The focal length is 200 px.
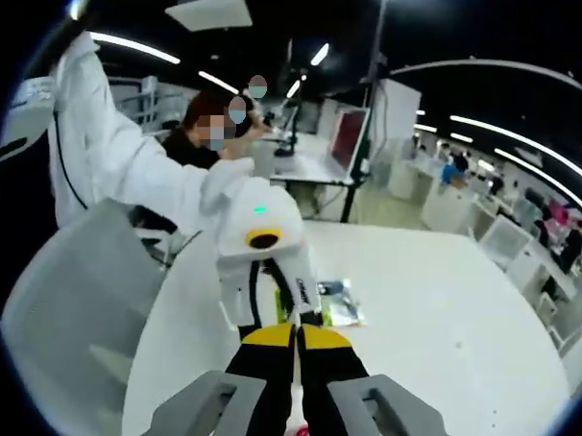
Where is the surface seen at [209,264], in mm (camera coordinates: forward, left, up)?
(410, 177, -99)

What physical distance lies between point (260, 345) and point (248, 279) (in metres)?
0.106

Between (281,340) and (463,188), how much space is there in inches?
118.91

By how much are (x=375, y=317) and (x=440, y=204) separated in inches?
99.40

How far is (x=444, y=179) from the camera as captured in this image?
213.0 centimetres

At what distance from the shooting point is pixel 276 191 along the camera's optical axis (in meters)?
0.156

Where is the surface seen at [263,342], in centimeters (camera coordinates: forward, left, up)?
(8.0, 1.3, -5.7)

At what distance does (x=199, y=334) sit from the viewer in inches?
10.19

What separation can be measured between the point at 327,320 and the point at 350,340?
0.056m

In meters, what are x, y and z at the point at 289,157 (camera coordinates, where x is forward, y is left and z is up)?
(0.862, 0.007, 0.266)

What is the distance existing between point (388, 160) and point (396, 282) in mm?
3495

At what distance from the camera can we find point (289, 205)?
0.492 ft

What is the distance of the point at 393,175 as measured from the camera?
10.713ft

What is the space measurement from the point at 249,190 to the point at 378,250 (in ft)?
1.634

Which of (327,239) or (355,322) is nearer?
(355,322)

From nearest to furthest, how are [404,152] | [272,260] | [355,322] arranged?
[272,260] → [355,322] → [404,152]

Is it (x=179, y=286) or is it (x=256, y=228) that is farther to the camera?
(x=179, y=286)

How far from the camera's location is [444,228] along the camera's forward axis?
202.4cm

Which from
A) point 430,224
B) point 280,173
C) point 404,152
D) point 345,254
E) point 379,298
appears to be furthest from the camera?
point 404,152

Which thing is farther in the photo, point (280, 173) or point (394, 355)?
point (280, 173)

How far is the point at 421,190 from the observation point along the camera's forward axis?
9.492 feet

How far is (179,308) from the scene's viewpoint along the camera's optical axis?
0.960 feet

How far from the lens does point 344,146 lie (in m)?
0.676
